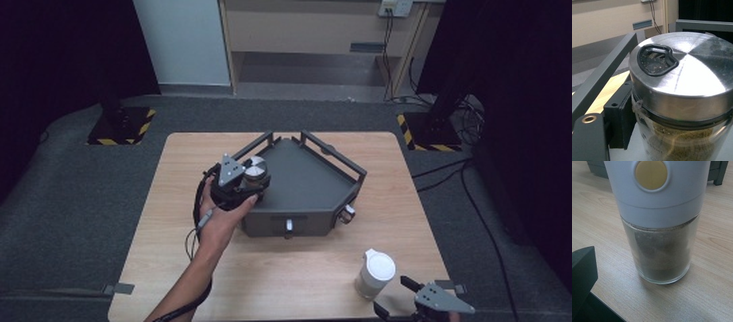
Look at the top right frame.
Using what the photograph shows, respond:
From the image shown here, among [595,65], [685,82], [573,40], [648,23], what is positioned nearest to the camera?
[685,82]

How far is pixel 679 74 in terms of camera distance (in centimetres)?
6.0

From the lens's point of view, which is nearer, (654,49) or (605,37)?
(654,49)

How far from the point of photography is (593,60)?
1755 mm

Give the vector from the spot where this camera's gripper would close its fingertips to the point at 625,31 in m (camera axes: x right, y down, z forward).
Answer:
(-0.271, -0.467, 1.276)

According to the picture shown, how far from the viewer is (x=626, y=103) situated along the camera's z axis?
7.6cm

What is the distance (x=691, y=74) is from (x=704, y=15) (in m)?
1.556

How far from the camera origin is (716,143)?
0.070 meters

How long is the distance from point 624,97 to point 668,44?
0.124 feet

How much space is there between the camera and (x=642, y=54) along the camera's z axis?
0.072 m

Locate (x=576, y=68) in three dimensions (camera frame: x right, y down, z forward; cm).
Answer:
(-80.7, -12.5, 163.8)

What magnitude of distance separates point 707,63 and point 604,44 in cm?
211.8

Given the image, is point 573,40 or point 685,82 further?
point 573,40

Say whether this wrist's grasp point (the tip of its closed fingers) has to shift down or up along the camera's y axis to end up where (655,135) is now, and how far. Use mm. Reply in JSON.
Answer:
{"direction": "down", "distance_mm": 18}

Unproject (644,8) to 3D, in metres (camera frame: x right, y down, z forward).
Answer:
(-0.074, -0.659, 1.341)

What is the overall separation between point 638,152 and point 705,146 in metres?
0.083

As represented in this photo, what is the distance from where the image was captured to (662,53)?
72mm

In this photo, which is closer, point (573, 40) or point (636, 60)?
point (636, 60)

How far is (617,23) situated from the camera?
131.9 centimetres

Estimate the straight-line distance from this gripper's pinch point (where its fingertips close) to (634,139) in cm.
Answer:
7.6

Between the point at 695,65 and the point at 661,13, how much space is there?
152.6cm

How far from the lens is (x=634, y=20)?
53.83 inches

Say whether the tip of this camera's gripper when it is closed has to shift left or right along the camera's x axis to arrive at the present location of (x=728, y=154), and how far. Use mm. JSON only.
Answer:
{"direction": "right", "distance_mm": 53}

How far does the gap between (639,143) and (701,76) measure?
4.42 inches

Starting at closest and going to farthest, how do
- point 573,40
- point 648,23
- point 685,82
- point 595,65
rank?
1. point 685,82
2. point 573,40
3. point 648,23
4. point 595,65

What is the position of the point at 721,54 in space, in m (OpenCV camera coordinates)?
(0.035, -0.013, 0.069)

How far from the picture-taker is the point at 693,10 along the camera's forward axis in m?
1.415
